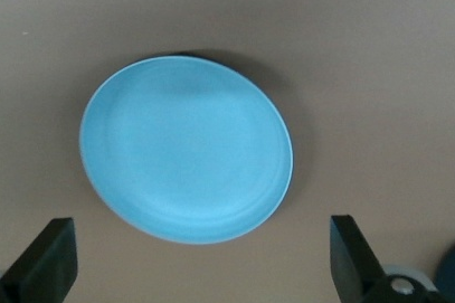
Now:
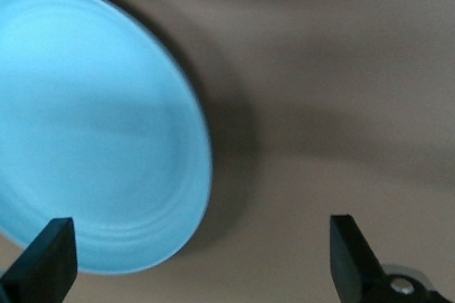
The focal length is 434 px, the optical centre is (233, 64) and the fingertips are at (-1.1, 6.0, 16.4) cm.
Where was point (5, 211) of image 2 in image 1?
[132, 213]
